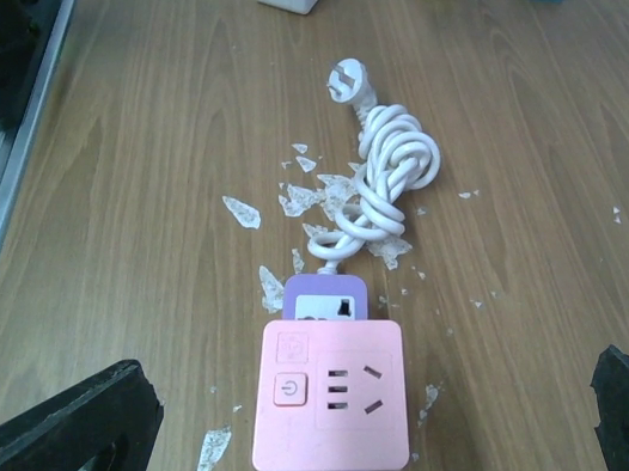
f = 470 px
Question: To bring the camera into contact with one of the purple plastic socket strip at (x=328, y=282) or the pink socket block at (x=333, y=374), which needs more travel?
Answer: The purple plastic socket strip.

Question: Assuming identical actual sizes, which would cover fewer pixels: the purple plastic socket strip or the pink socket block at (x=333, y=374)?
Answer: The purple plastic socket strip.

